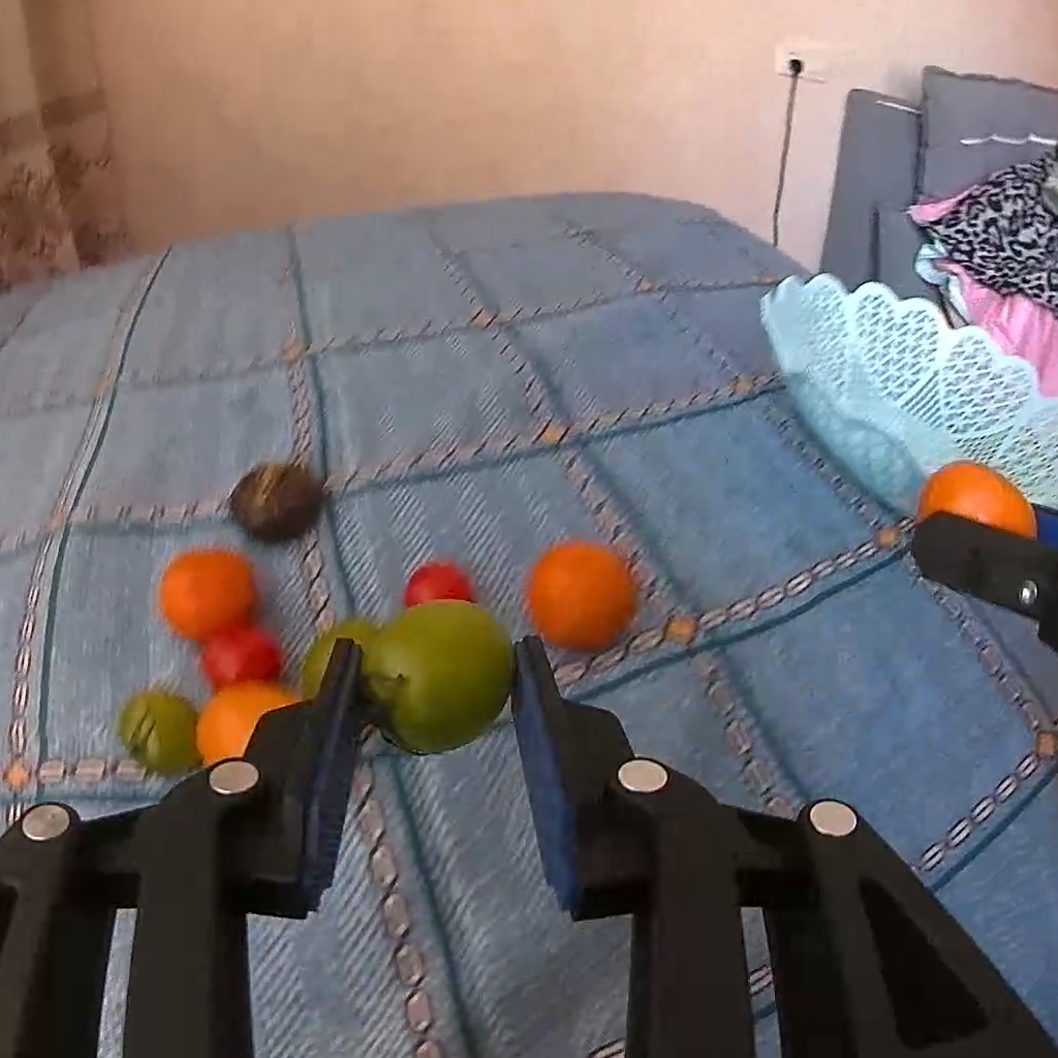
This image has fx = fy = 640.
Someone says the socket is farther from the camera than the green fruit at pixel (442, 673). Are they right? yes
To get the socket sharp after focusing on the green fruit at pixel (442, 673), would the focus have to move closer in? no
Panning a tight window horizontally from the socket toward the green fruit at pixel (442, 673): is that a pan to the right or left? left
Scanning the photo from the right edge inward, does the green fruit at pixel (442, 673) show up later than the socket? yes
